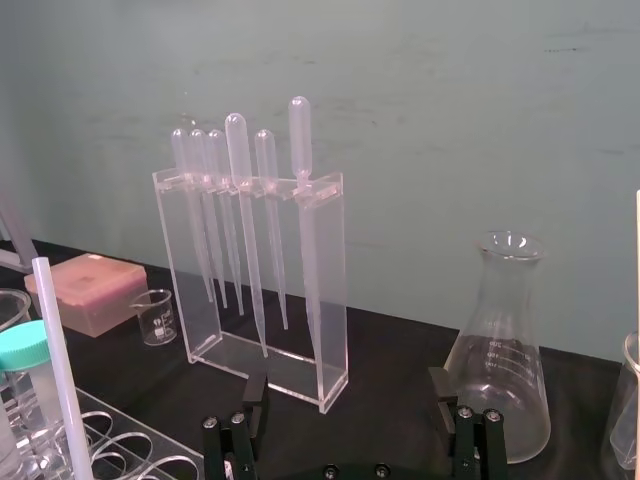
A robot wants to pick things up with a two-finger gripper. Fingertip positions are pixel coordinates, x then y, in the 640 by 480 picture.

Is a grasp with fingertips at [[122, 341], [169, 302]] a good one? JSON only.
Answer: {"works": true}

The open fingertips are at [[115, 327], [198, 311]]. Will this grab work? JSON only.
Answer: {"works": true}

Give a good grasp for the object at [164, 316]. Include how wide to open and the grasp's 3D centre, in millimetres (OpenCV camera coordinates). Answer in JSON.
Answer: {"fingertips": [[132, 326], [182, 314]], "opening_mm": 51, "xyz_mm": [-180, 81, 426]}

